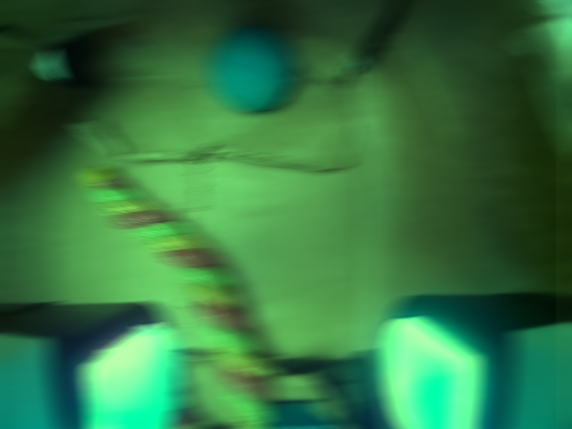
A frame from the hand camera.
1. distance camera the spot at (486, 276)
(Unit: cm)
10.0 cm
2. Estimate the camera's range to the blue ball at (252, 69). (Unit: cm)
13.6 cm
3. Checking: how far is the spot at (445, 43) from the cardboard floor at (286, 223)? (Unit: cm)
10.3 cm
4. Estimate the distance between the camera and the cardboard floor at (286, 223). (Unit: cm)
15.8 cm
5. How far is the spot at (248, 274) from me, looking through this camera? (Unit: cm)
15.6 cm
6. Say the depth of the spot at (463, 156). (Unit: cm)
10.3 cm
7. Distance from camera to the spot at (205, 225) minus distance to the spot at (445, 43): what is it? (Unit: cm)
6.9 cm
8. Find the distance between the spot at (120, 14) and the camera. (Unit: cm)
12.6 cm
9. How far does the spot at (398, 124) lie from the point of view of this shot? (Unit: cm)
14.0 cm
